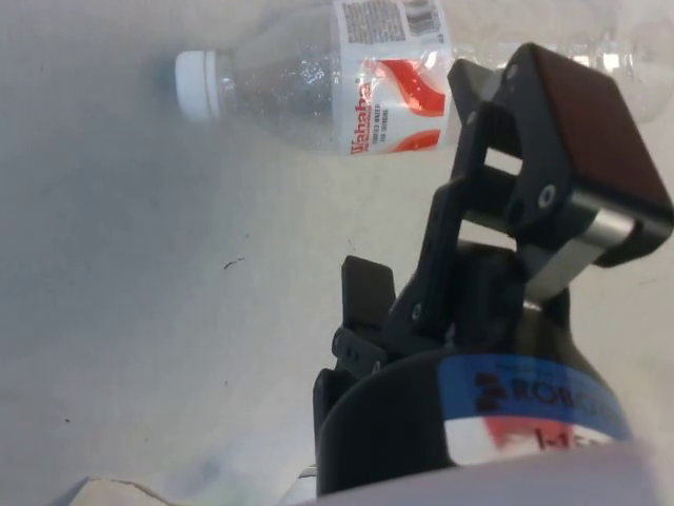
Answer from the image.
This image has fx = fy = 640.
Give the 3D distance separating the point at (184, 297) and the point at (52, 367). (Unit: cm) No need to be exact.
12 centimeters or so.
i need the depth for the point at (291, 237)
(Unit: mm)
Close to 409 millimeters.
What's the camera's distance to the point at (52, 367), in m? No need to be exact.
0.47 meters.
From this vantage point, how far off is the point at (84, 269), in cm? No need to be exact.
Roughly 41 centimeters from the viewpoint.
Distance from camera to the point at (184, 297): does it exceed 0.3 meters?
yes
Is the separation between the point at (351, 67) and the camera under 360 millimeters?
yes
